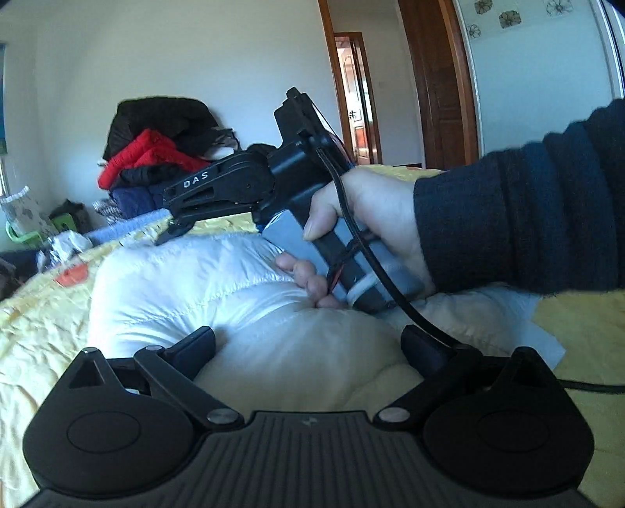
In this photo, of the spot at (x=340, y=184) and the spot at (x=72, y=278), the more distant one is the spot at (x=72, y=278).
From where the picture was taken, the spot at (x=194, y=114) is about 1570 millimeters away.
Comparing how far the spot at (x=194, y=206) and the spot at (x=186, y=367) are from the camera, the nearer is the spot at (x=186, y=367).
